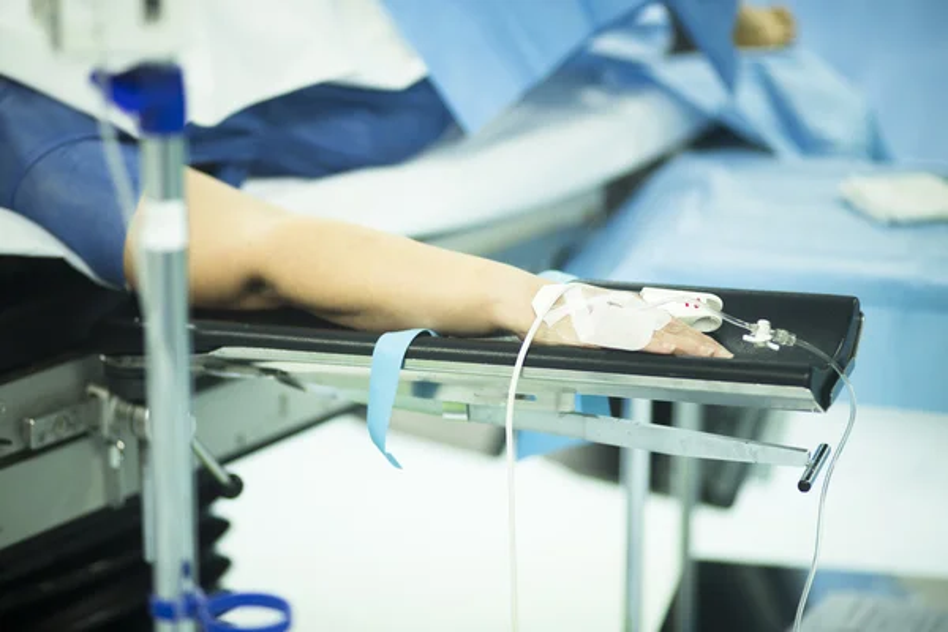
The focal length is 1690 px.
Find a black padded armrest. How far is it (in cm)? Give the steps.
Location: (741, 304)
Opposite edges: (97, 335), (855, 348)
Size in pixels = sqrt((855 - 97)**2 + (348 - 335)**2) = 758 px
Real size ~ 63.5 cm
Distance from the camera = focal length * real size / size in pixels = 1690 * 63.5 / 758 = 141.6 cm
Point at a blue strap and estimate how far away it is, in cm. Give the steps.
Location: (387, 383)
Opposite edges: (376, 446), (397, 332)
Size in pixels = sqrt((397 - 376)**2 + (446 - 332)**2) = 116 px
Real size ~ 9.4 cm
Distance from the camera = focal length * real size / size in pixels = 1690 * 9.4 / 116 = 136.9 cm
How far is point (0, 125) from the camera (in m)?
1.680
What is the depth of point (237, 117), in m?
1.855
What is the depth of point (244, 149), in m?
1.868
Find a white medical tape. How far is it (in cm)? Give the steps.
Location: (602, 316)
Opposite edges: (534, 300), (664, 326)
Size in pixels = sqrt((664 - 534)**2 + (326 - 300)**2) = 133 px
Real size ~ 10.6 cm
Distance from the camera = focal length * real size / size in pixels = 1690 * 10.6 / 133 = 134.7 cm
